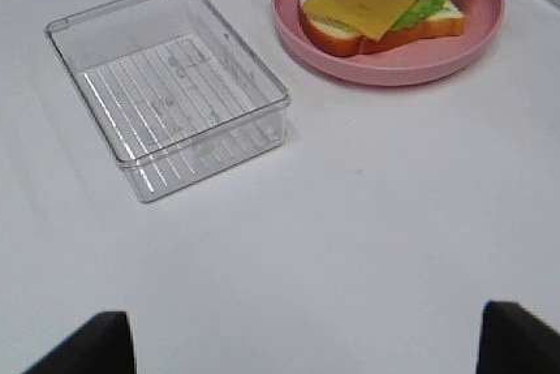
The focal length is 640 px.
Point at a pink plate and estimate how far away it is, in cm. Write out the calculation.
Pixel: (426, 60)
Endpoints: (274, 10), (502, 10)
Size in the image = 502 - 274 = 228 px
Actual size ~ 20.5 cm
Distance = focal length * actual size / size in the image = 640 * 20.5 / 228 = 57.5 cm
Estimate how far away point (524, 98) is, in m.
0.53
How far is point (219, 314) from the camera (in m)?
0.41
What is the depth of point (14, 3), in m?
0.65
